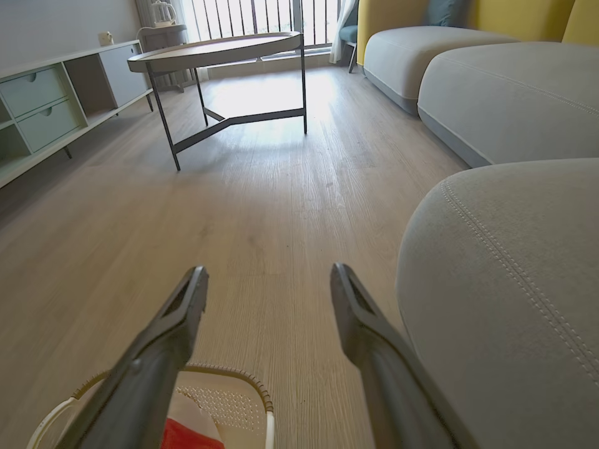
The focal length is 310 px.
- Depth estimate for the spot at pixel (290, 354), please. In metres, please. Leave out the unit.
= 0.62
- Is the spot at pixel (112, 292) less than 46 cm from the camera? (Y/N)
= N
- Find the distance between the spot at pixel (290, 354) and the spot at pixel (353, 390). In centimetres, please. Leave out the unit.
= 13
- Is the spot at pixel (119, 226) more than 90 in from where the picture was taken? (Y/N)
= N
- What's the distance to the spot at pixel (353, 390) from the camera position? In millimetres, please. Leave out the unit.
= 552
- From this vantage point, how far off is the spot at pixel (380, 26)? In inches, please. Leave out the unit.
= 92
